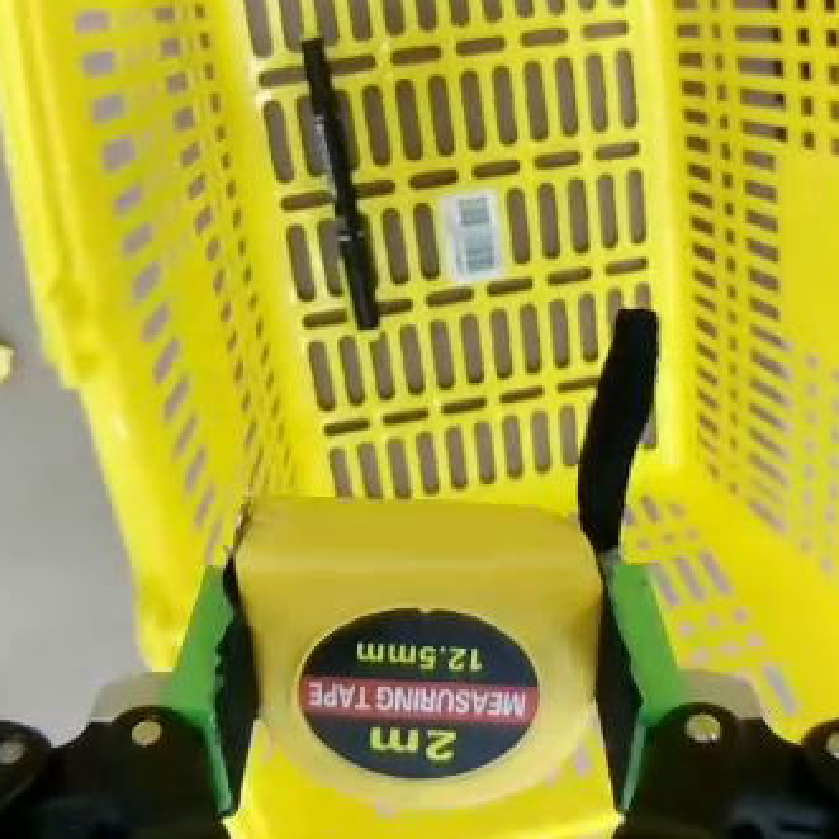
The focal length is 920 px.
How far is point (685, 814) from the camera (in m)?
0.083
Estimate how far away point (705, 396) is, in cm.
41.4
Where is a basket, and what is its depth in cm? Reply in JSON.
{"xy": [110, 224], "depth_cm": 21.8}
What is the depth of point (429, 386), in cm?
41.9
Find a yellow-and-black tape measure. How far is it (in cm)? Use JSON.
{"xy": [419, 670], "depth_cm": 12.7}
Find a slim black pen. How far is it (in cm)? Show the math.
Position in the image: (340, 188)
Endpoints: (310, 40), (370, 328)
Span in the image = sqrt((370 - 310)^2 + (328 - 40)^2) = 294 px
True span: about 12.4 cm
Depth = focal length * true span / span in the image = 920 * 12.4 / 294 = 38.8 cm
